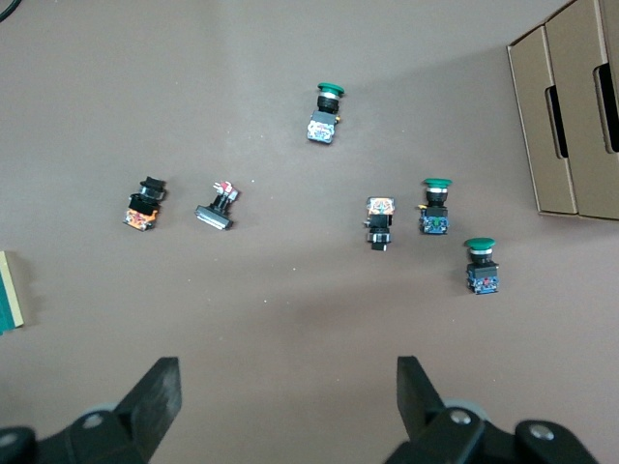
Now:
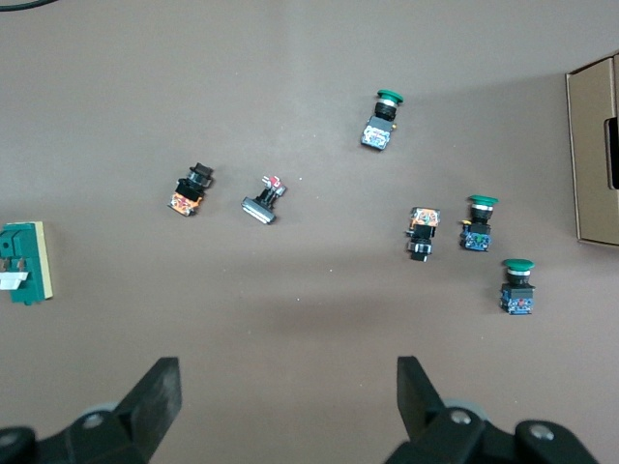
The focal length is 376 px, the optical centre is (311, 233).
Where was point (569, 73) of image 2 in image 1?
[509, 45]
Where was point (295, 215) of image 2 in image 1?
[252, 217]
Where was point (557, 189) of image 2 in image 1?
[512, 164]
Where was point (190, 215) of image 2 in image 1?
[146, 229]
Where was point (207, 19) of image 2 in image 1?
[140, 31]
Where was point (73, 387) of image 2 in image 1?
[54, 411]
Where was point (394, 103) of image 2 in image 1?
[335, 95]
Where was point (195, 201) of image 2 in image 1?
[150, 215]
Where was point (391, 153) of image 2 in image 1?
[340, 145]
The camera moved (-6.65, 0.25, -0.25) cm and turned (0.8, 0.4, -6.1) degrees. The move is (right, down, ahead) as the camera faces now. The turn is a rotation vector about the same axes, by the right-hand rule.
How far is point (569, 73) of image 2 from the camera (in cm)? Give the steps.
Same point in image 1: (509, 45)
Lens distortion: small
With the camera's turn undone = (509, 45) rotated by (-0.8, -0.4, 6.1) degrees = (523, 74)
Parallax in x = 523 − 569 = -46 px
Pixels from centre = 523 − 311 = 212 px
Depth = (focal length × move right − pixels from centre × move ahead) / parallax = (376 × (-6.65) − 212 × (-0.25)) / (-46) = (-2500.4 − (-53)) / (-46) = -2447.4 / (-46) = 53.2 cm
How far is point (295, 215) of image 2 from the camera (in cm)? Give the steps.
Same point in image 1: (252, 217)
Lens distortion: small
With the camera's turn undone = (252, 217) rotated by (-0.8, -0.4, 6.1) degrees = (251, 216)
Parallax in x = 251 − 295 = -44 px
Pixels from centre = 251 − 311 = -60 px
Depth = (focal length × move right − pixels from centre × move ahead) / parallax = (376 × (-6.65) − (-60) × (-0.25)) / (-44) = (-2500.4 − 15) / (-44) = -2515.4 / (-44) = 57.2 cm
